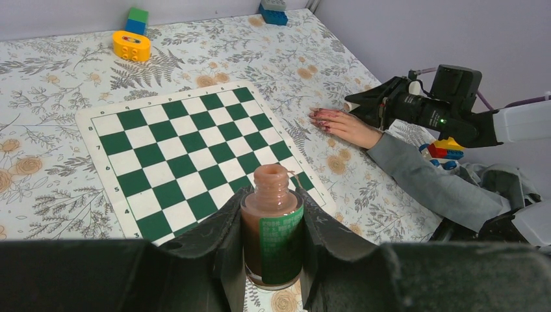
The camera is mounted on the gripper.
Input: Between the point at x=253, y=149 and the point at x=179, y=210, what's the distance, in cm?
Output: 17.5 cm
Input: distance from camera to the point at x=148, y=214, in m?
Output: 0.389 m
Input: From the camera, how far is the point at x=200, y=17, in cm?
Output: 67.5 cm
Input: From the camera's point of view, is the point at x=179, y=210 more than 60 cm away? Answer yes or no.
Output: no
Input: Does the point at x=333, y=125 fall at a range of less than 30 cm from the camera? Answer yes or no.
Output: no
